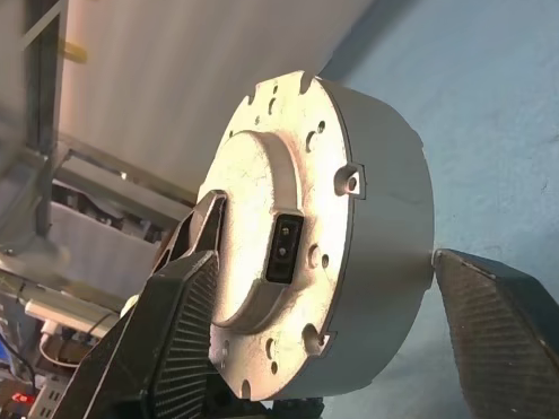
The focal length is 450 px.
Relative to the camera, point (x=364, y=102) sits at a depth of 4.4 inches.
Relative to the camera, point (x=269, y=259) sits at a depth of 4.1 inches.
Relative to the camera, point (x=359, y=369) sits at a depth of 4.0 inches.
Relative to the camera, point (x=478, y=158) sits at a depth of 10.4 inches.
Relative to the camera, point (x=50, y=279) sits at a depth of 37.6 inches.
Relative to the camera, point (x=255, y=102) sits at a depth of 6.0 inches.
